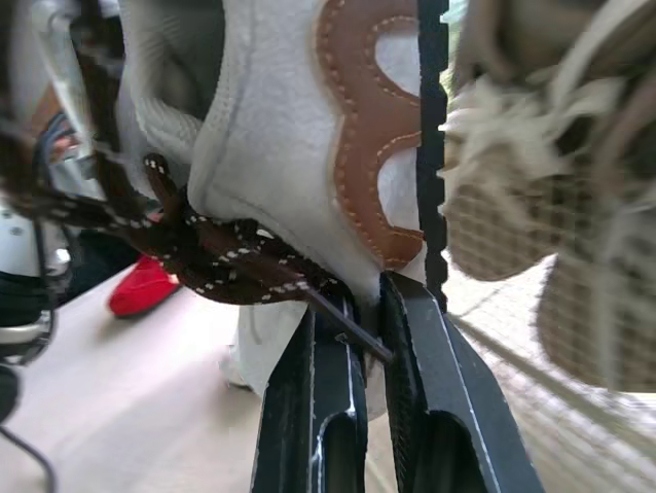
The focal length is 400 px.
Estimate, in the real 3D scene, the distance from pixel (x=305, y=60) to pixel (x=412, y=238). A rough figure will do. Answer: 4 cm
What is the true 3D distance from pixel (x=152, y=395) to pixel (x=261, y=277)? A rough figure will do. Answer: 36 cm
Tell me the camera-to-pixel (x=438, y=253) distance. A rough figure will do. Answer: 11 cm
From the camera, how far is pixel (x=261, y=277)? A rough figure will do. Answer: 7 cm
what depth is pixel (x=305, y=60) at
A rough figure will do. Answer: 7 cm
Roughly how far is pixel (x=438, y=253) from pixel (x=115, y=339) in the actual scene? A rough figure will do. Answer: 47 cm
